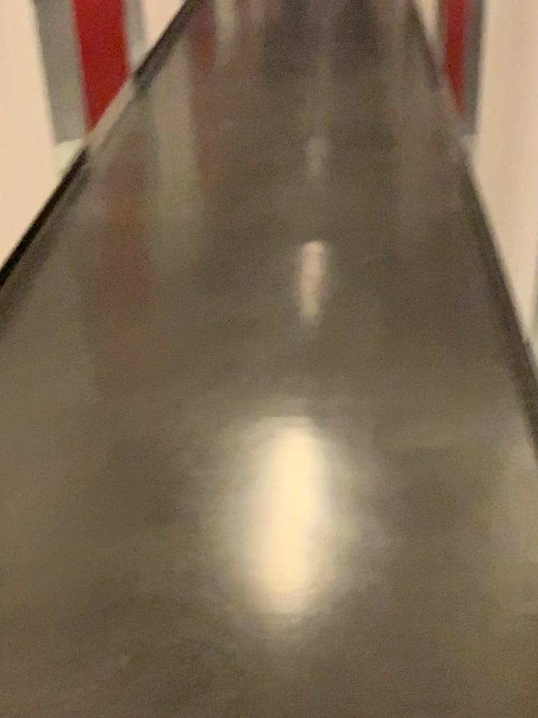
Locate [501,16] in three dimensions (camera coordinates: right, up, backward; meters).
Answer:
(0.59, 0.87, -2.59)

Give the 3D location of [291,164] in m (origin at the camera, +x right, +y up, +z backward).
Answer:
(0.10, 0.79, -4.17)

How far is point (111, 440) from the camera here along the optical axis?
242 cm

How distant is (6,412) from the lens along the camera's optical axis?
8.35 ft

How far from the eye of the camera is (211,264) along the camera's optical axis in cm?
331

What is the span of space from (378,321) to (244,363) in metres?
0.44

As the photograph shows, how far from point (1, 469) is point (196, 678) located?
81 centimetres

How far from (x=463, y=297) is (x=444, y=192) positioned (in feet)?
2.84

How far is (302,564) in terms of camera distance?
2.00 metres

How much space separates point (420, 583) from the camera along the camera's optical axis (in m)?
1.94

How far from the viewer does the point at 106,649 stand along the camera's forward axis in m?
1.82

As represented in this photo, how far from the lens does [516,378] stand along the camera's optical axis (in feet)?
8.49

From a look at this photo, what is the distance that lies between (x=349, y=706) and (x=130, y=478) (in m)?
0.81

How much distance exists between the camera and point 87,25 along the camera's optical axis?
15.5 feet

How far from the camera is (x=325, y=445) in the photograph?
2.38 meters

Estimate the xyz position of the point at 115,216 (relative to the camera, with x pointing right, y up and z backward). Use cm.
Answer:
(-55, 51, -372)
